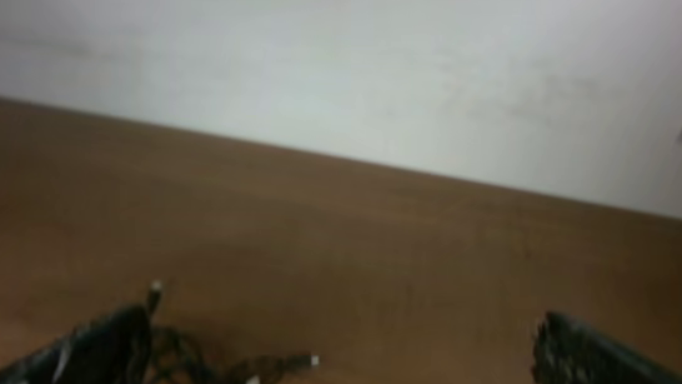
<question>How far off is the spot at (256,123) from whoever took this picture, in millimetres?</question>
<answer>722 mm.</answer>
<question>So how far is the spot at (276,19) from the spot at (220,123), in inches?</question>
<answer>8.9 in.</answer>
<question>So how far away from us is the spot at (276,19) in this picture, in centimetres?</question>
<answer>60.6 cm.</answer>
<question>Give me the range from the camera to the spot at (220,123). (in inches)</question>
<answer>29.2 in.</answer>
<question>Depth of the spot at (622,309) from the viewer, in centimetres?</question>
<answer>47.6 cm.</answer>
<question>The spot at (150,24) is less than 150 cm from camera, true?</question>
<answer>Yes.</answer>
